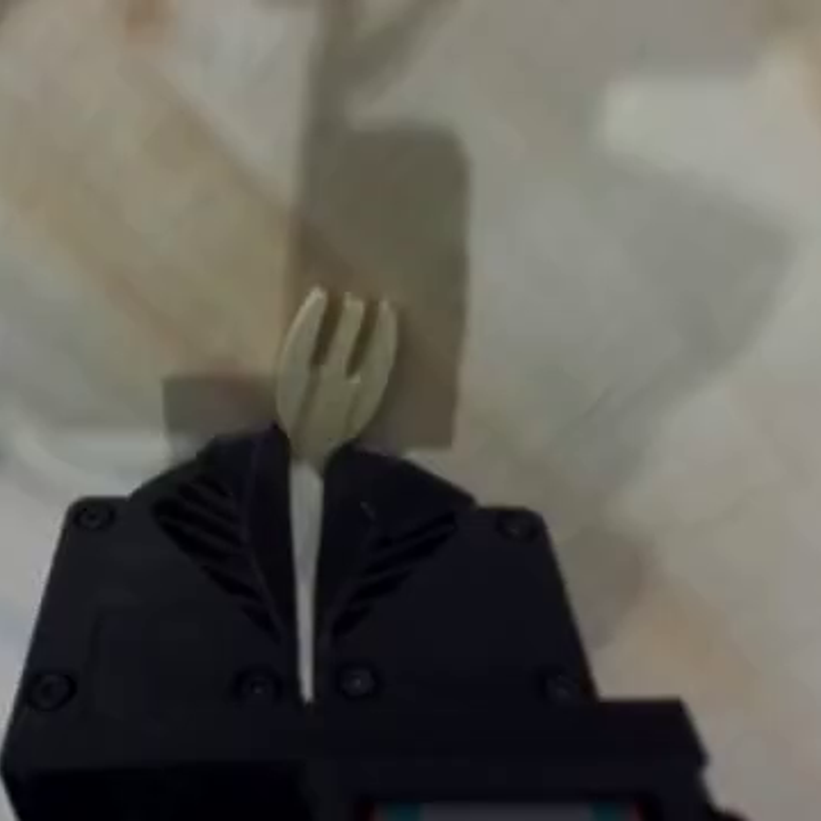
Q1. Is the breadth of the fork seen at 329,393 smaller than 1.7 inches?
A1. Yes

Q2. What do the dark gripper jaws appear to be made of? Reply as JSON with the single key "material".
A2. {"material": "plastic"}

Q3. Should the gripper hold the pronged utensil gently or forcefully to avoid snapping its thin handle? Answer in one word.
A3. Gently

Q4. What distance is the fork seen at 329,393 from the camera at?
A4. 8.0 inches

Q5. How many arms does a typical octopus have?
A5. A typical octopus has eight arms.

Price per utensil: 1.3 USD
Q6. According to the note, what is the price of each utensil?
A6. Each utensil costs 1.3 USD.

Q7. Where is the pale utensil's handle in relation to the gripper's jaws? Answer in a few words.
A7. Between the two jaws

